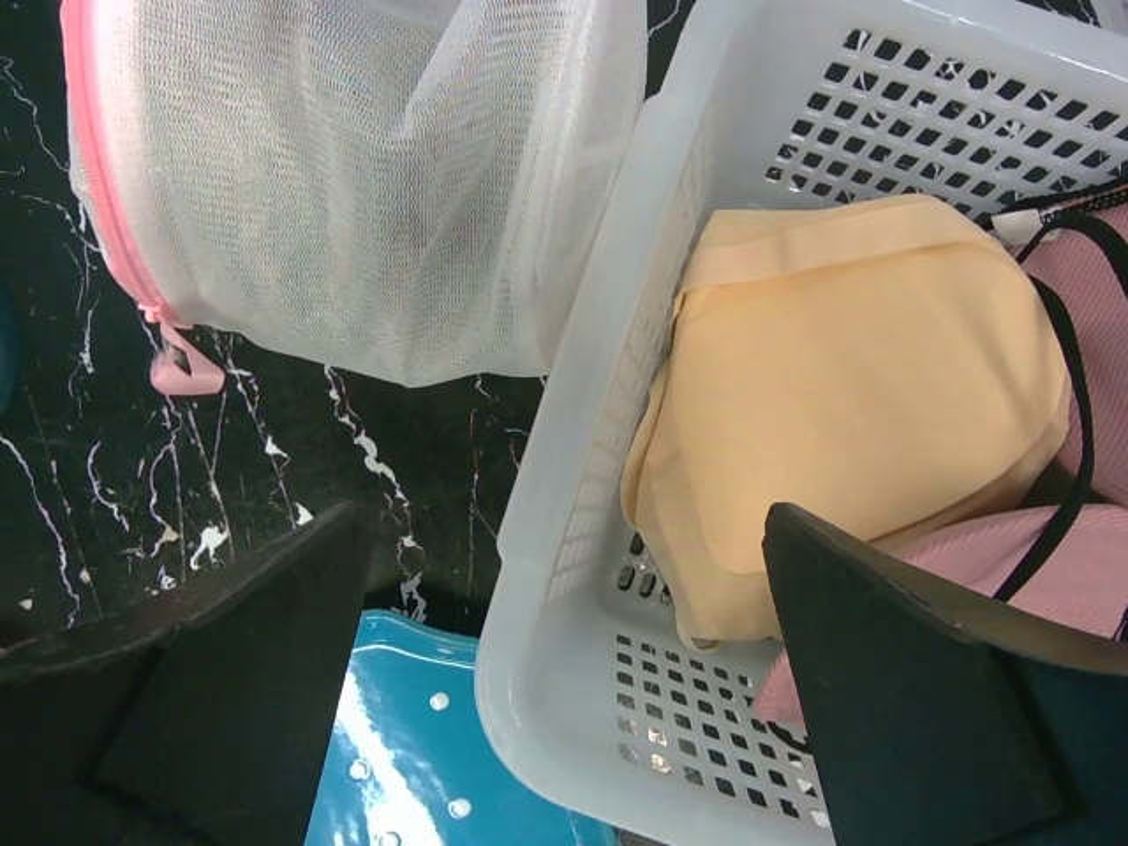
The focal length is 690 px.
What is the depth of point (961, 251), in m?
0.236
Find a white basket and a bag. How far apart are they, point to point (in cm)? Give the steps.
White basket: at (797, 104), depth: about 24.4 cm
Bag: at (362, 185), depth: about 17.9 cm
Gap in the image plane: about 14.5 cm
Depth gap = 24.4 - 17.9 = 6.5 cm
Distance = sqrt(gap in the image plane^2 + depth gap^2) = sqrt(14.5^2 + 6.5^2) = 15.9 cm
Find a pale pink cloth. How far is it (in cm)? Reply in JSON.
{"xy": [1079, 591], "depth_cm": 21.7}
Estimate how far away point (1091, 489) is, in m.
0.206
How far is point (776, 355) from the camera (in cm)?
25.4
